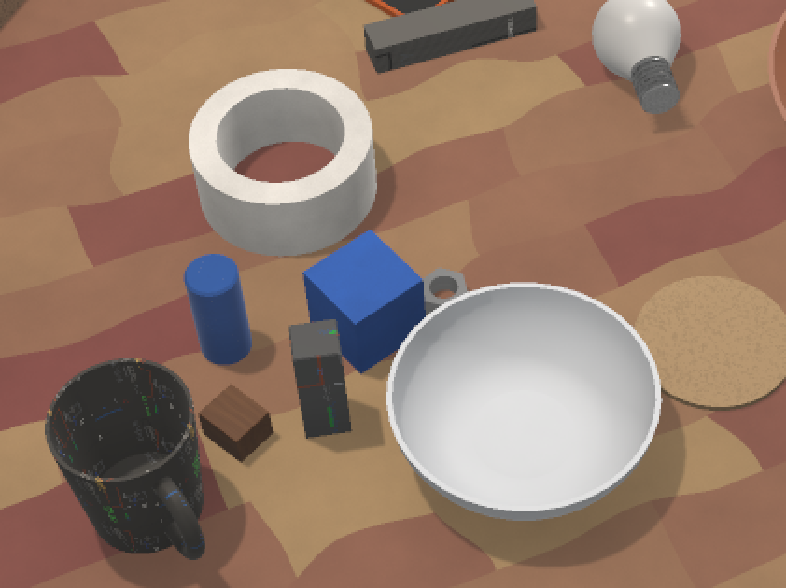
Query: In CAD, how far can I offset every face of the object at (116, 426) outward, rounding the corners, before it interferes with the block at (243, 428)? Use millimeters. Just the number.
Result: 18
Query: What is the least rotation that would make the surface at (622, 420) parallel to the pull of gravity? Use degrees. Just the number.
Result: 48
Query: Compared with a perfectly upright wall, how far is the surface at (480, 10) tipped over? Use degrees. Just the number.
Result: 89
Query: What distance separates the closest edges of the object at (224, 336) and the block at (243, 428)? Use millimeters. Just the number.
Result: 27
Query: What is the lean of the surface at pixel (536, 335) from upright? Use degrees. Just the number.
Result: 43
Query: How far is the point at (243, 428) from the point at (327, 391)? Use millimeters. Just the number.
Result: 52
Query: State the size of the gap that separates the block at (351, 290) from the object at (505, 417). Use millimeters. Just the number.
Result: 19
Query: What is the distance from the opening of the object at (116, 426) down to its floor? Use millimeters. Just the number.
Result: 77
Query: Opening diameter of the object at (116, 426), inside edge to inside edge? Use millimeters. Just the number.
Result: 69
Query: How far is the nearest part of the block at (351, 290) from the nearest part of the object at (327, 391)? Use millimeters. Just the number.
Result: 17
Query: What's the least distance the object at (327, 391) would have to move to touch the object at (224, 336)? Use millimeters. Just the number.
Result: 46
